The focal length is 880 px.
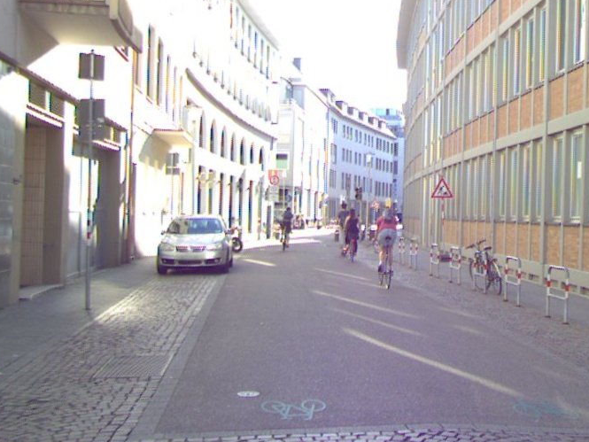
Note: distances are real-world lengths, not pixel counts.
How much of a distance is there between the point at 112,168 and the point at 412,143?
31.9 meters

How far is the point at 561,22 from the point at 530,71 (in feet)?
8.85

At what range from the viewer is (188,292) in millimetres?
16035

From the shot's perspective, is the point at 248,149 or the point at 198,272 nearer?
the point at 198,272

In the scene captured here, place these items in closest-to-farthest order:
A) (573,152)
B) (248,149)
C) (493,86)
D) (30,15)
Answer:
(30,15), (573,152), (493,86), (248,149)

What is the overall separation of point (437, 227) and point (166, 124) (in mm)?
12432

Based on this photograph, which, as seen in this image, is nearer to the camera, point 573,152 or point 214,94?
point 573,152

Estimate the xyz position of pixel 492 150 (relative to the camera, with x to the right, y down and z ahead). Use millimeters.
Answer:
(6071, -2071, 26430)

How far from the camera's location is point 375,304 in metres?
14.2

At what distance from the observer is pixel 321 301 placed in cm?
1437

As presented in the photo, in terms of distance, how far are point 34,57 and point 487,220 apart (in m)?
16.0

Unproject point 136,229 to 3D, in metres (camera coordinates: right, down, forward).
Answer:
(-4.67, 0.25, 26.64)

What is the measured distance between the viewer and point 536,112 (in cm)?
2136

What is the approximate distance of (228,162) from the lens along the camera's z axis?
57.5 m

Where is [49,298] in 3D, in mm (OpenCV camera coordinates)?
(-4005, 1213, 14720)

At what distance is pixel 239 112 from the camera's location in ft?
202

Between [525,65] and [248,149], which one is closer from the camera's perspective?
[525,65]

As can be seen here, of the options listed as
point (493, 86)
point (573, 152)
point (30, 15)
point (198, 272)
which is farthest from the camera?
point (493, 86)

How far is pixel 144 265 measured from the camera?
78.6ft

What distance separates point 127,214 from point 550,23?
40.3ft

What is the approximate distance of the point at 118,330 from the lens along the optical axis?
11.3 metres

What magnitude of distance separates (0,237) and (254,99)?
185 ft

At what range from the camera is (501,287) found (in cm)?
1834
